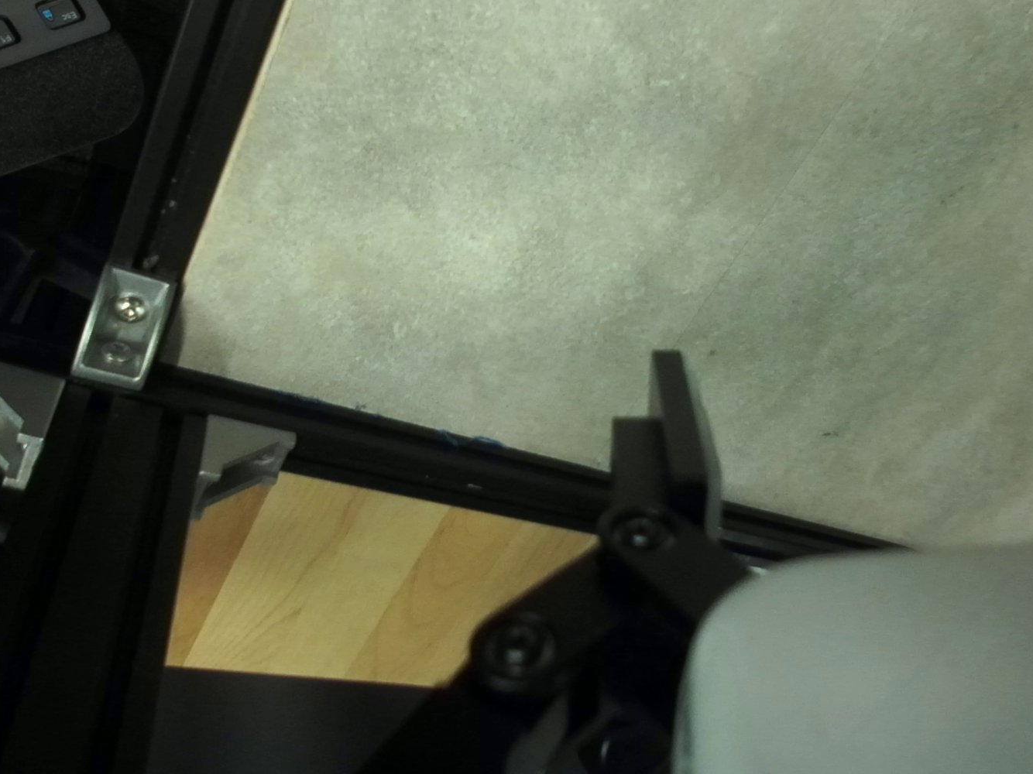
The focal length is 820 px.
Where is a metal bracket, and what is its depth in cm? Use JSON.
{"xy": [111, 360], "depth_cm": 24.6}
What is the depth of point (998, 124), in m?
0.30
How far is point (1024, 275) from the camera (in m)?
0.35
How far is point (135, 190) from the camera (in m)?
0.24
